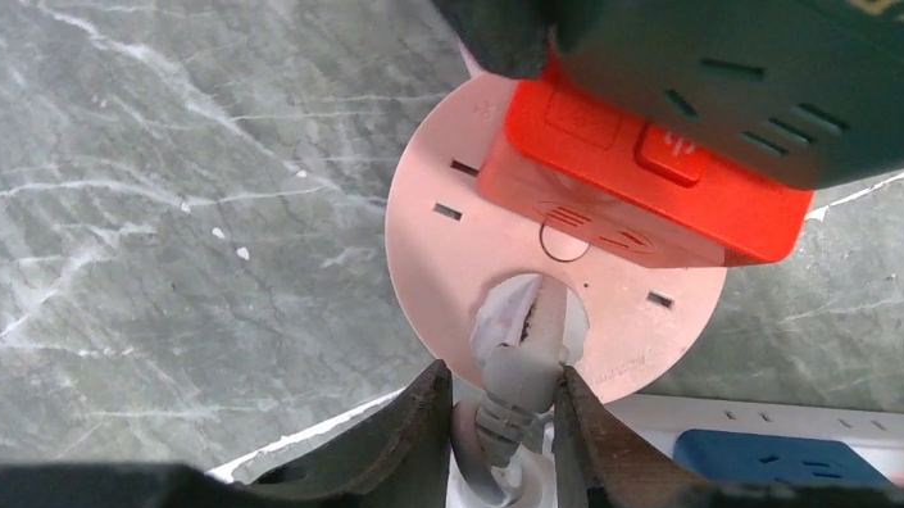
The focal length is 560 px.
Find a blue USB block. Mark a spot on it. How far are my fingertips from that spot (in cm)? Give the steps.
Where the fingertips would meet: pixel (507, 376), depth ≈ 14.9 cm
Blue USB block: pixel (726, 456), depth ≈ 16.2 cm
Ahead = object depth − fingertip depth = 16.2 − 14.9 = 1.3 cm
Right of the fingertips ≈ 6.3 cm
Down from the fingertips ≈ 2.5 cm
Total distance = √(ahead² + right² + down²) = √(1.3² + 6.3² + 2.5²) = 6.9 cm
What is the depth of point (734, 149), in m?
0.089
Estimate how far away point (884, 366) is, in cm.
20.8
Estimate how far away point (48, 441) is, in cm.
21.1
